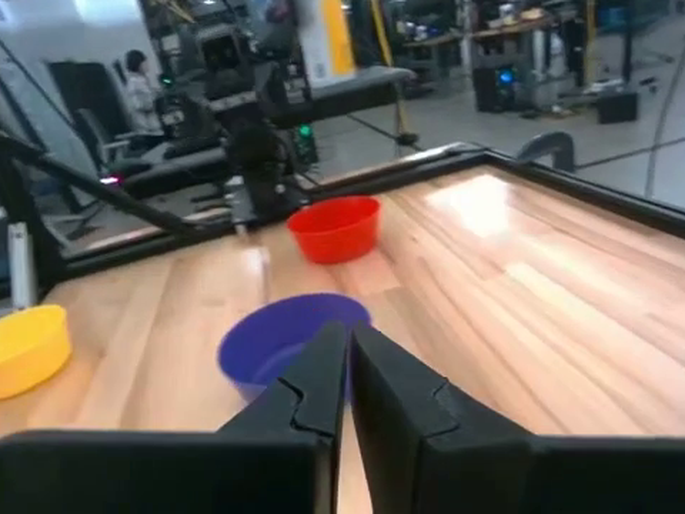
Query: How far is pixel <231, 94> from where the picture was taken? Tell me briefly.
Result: From the viewpoint of this photo, pixel <231, 94> is 53.5 centimetres away.
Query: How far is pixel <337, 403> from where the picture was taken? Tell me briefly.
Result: From the viewpoint of this photo, pixel <337, 403> is 6.7 centimetres away.
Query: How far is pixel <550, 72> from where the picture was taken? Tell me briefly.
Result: From the viewpoint of this photo, pixel <550, 72> is 447.1 centimetres away.
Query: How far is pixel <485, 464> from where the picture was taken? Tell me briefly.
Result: From the viewpoint of this photo, pixel <485, 464> is 4.4 centimetres away.
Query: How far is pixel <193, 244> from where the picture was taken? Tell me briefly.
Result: From the viewpoint of this photo, pixel <193, 244> is 74.0 centimetres away.
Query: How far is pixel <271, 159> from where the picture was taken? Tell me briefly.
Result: From the viewpoint of this photo, pixel <271, 159> is 71.6 centimetres away.
